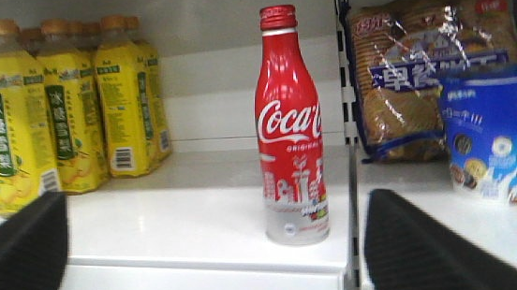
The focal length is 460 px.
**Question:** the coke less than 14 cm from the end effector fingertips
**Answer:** no

